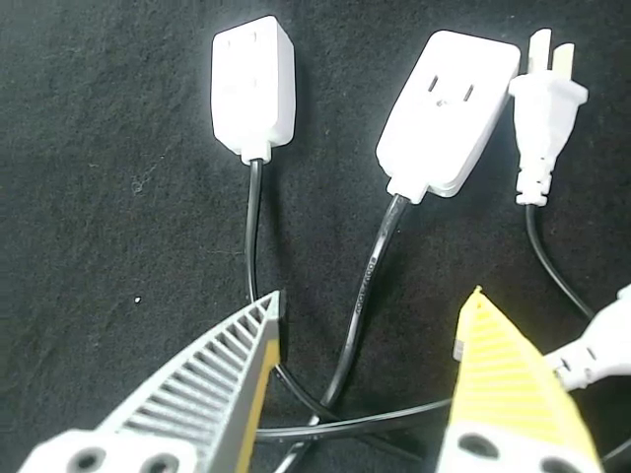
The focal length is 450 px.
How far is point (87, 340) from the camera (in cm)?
18.7
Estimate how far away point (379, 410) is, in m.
0.143
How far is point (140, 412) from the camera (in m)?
0.084
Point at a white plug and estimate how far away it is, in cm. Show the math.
Position in the image: (548, 99)
Edge pixels: (514, 109), (571, 131)
Apparent size = sqrt((571 - 514)**2 + (131 - 109)**2) = 61 px
True size ~ 1.9 cm
Depth = focal length * true size / apparent size = 450 * 1.9 / 61 = 14.0 cm
